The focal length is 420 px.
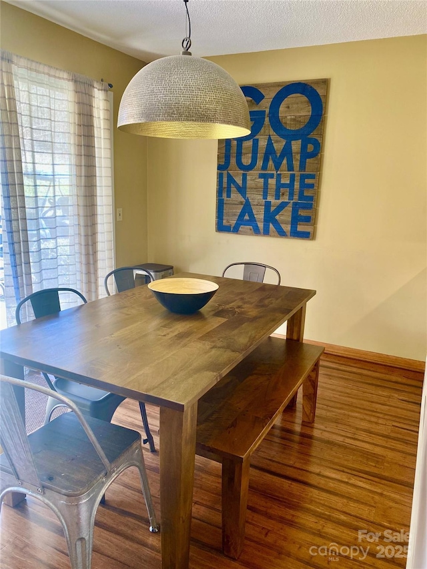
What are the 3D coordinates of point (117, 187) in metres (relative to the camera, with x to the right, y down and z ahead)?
(-0.87, -0.88, 3.79)

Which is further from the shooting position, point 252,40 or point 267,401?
point 252,40

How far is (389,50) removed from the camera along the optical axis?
309 centimetres

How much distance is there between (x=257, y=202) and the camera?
371 cm

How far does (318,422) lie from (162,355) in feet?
4.74

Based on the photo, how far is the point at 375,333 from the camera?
3484 mm

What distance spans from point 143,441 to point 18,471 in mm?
1041

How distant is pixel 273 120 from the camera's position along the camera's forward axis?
11.6ft

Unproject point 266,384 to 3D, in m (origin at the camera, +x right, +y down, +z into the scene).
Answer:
(0.26, 0.49, 2.04)

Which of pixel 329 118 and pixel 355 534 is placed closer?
pixel 355 534

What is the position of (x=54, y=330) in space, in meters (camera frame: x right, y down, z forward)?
(-0.67, 0.19, 1.76)

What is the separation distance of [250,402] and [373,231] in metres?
2.10

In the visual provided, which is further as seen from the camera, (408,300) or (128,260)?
(128,260)

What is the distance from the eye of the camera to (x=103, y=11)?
9.03ft

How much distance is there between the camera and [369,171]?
3.30 meters

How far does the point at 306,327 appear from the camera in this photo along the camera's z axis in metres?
3.76

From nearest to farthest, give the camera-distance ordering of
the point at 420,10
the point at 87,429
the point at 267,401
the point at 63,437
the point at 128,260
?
the point at 87,429 → the point at 63,437 → the point at 267,401 → the point at 420,10 → the point at 128,260

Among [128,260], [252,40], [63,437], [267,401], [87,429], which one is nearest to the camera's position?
[87,429]

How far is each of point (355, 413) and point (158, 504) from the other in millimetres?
1449

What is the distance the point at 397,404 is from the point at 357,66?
253cm

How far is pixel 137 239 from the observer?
4.16 m

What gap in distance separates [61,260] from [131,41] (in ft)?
6.00

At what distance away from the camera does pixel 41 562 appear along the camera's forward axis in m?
1.56
